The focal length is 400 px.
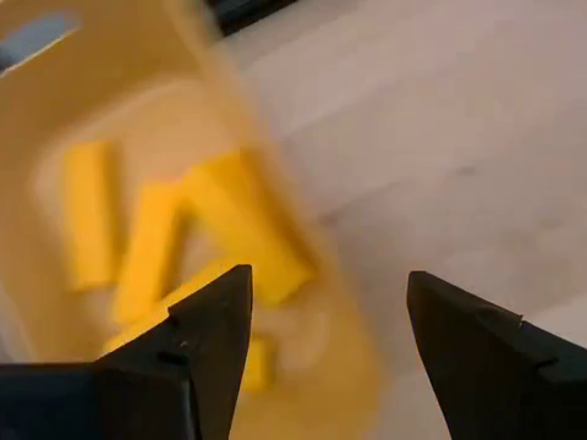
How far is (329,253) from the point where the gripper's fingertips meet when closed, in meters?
0.10

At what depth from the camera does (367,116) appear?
210 millimetres

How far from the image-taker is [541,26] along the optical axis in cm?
20.4

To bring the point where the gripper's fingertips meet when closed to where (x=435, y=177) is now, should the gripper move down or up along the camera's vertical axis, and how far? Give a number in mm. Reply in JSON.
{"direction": "up", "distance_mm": 42}

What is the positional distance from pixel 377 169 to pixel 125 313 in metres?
0.15

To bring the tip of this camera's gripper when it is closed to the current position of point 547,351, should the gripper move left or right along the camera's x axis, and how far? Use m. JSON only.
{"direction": "right", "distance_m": 0.029}

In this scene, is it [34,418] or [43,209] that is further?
[43,209]

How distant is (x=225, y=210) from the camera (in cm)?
18.5

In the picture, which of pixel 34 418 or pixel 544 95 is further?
pixel 544 95

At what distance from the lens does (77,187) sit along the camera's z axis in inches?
8.14

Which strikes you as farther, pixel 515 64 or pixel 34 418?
pixel 515 64

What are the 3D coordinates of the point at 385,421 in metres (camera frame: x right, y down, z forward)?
(0.048, 0.104, 0.201)

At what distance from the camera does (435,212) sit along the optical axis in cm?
20.4

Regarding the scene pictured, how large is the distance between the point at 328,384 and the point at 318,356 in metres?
0.01

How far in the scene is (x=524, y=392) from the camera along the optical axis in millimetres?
60

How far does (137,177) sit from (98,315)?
0.242 ft

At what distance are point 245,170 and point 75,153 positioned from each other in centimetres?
9.2

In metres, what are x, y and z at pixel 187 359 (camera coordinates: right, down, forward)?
(-0.016, 0.022, 0.061)

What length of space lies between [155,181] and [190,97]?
0.05 meters

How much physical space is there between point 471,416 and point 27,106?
8.42 inches

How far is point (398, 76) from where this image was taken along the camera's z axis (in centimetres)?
21.0

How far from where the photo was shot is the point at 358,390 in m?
0.20

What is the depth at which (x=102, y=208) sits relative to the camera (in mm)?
204

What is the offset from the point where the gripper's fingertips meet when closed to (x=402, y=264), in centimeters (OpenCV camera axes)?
(4.4, 0.3, 9.5)

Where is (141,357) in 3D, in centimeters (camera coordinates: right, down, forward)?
(-2.4, 2.1, 6.1)
